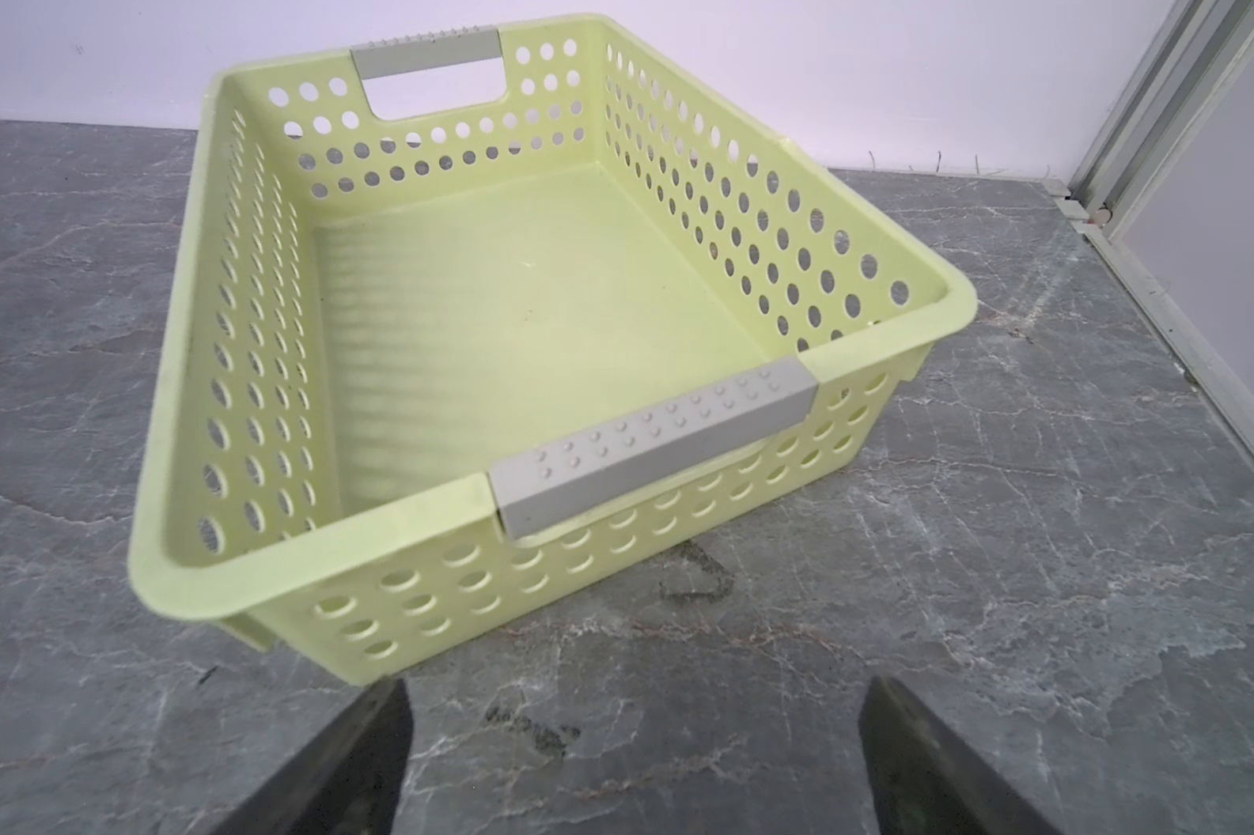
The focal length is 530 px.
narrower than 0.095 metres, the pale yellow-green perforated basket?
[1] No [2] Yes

[1]

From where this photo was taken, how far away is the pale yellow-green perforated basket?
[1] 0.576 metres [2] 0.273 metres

[2]

